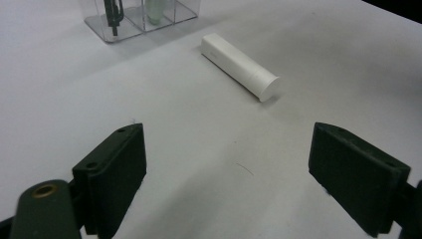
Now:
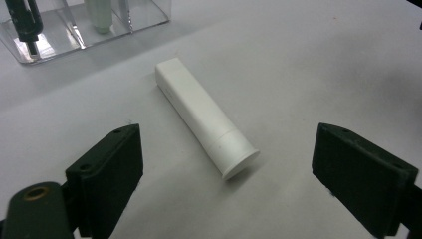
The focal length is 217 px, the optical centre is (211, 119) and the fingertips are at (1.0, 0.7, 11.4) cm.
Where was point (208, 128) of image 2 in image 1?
[246, 67]
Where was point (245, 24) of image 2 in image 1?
[251, 17]
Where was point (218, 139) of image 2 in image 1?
[253, 73]
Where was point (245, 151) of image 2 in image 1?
[271, 78]
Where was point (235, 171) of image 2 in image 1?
[268, 95]
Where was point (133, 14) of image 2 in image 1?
[176, 10]
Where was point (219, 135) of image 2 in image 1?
[254, 71]
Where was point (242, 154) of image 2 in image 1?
[269, 79]
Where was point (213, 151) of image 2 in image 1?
[251, 82]
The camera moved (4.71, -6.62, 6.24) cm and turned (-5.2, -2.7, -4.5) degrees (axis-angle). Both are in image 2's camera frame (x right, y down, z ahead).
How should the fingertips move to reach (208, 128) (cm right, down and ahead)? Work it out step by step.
In image 1: (246, 67)
Lens distortion: small
Without the rotation = (246, 67) rotated by (5.2, 2.7, 4.5) degrees = (263, 49)
Parallax in y = 49 − 128 = -79 px
Pixels from centre = 49 − 119 = -70 px
Depth = (focal length × move down − pixels from centre × move ahead) / parallax = (217 × (-6.62) − (-70) × 6.24) / (-79) = (-1436.54 − (-436.8)) / (-79) = -999.74 / (-79) = 12.7 cm
Right of the camera = (x − centre x) × depth / focal length = (208 − 211) × 12.7 / 217 = -0.2 cm
Down from the camera = (y − centre y) × depth / focal length = (128 − 119) × 12.7 / 217 = 0.5 cm
From the fingertips = (right, down, depth) − fingertips = (-0.2, 0.5, 12.7) − (1.0, 0.7, 11.4) = (-1.2, -0.2, 1.3) cm
Between the fingers? maybe
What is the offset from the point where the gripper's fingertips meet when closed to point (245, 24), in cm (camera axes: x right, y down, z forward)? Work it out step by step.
In image 1: (251, 17)
Lens distortion: small
Without the rotation = (251, 17) rotated by (5.2, 2.7, 4.5) degrees = (273, -5)
Parallax in y = -5 − 24 = -29 px
Pixels from centre = -5 − 119 = -124 px
Depth = (focal length × move down − pixels from centre × move ahead) / parallax = (217 × (-6.62) − (-124) × 6.24) / (-29) = (-1436.54 − (-773.76)) / (-29) = -662.78 / (-29) = 22.9 cm
Right of the camera ≈ 3.7 cm
Down from the camera ≈ -10.2 cm
From the fingertips = (right, down, depth) − fingertips = (3.7, -10.2, 22.9) − (1.0, 0.7, 11.4) = (2.7, -10.9, 11.5) cm
Between the fingers? no
